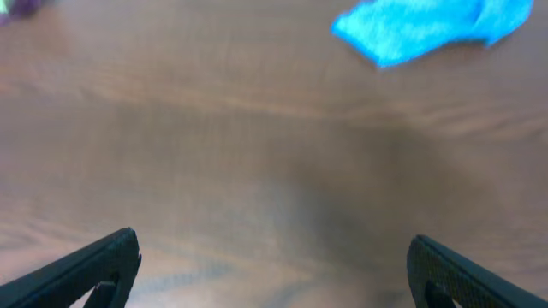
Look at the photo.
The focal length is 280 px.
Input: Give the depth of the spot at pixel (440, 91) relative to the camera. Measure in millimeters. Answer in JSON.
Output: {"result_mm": 357}
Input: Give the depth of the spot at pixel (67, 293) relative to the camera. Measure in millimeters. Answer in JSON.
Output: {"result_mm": 65}
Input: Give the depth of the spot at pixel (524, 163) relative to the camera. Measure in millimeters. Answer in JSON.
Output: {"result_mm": 306}
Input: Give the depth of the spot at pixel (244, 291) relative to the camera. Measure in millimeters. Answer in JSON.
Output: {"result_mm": 248}
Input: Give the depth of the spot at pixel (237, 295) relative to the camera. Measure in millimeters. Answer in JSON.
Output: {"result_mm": 247}
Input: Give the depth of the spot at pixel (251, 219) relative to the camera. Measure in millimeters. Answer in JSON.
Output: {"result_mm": 279}
